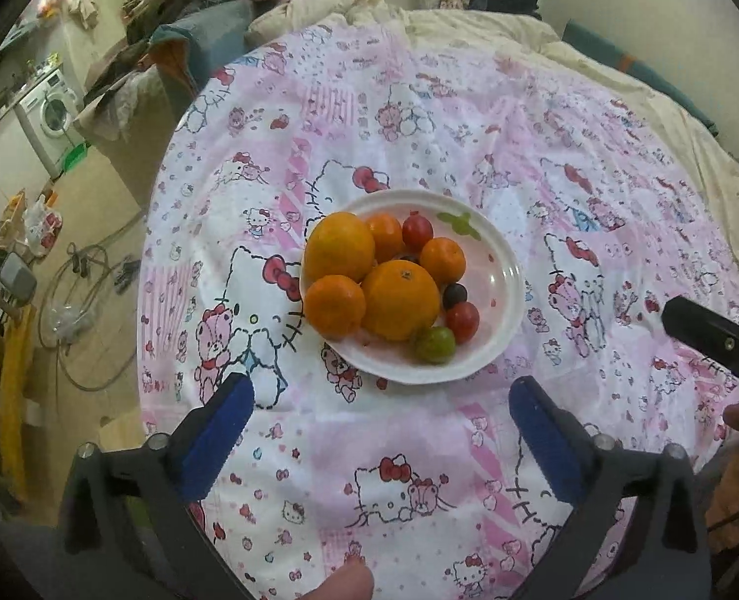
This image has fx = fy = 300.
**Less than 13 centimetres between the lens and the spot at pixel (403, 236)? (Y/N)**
N

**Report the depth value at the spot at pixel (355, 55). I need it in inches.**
18 inches

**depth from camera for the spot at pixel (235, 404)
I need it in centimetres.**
9 centimetres

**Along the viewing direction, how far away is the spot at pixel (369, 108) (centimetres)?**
39 centimetres

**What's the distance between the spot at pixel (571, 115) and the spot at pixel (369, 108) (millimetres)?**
423 millimetres

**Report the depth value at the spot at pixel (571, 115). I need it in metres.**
0.43 metres

